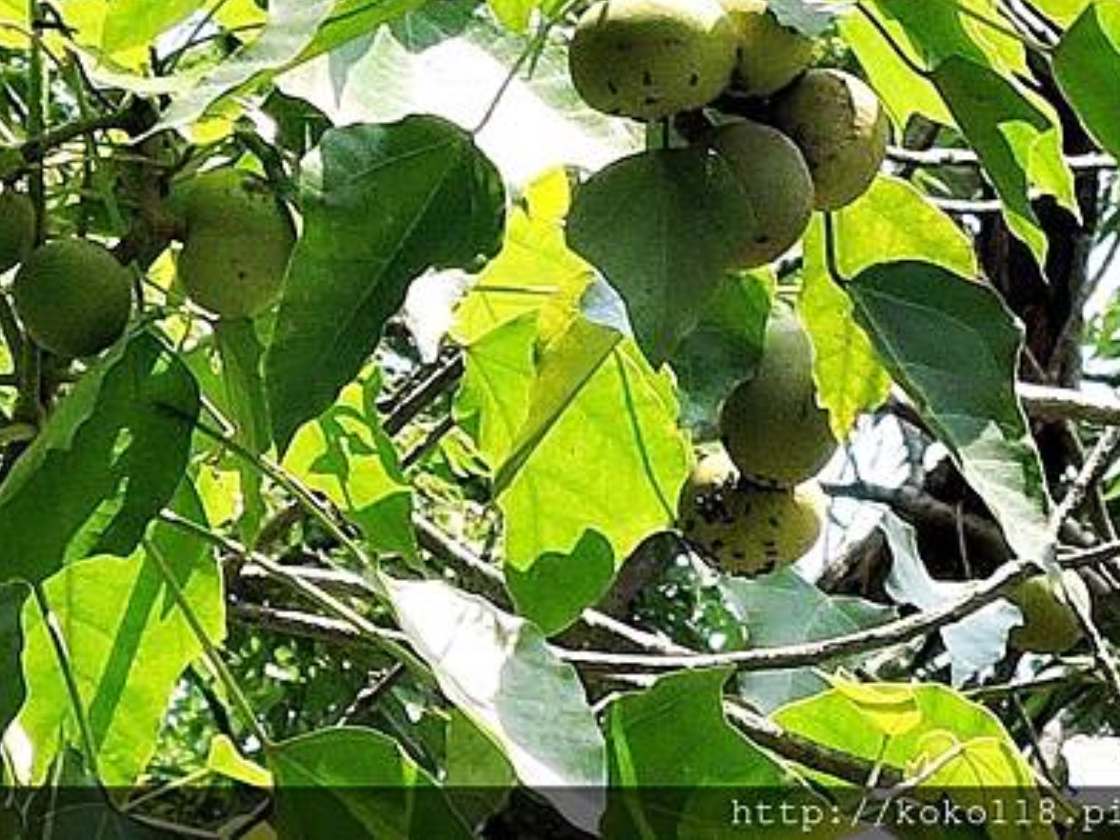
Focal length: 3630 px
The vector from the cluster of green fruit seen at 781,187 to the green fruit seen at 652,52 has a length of 0.064 m.
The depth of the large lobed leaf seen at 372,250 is 1.162 m.
